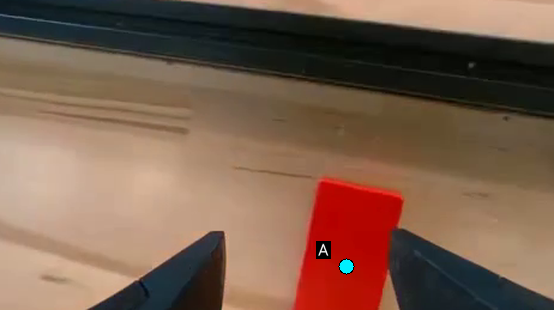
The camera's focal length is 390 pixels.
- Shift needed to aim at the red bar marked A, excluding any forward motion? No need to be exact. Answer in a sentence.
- In the plane at right angles to the fingers, the tool must move to align with the red bar marked A by 0.02 meters to the right and 0.02 meters down.
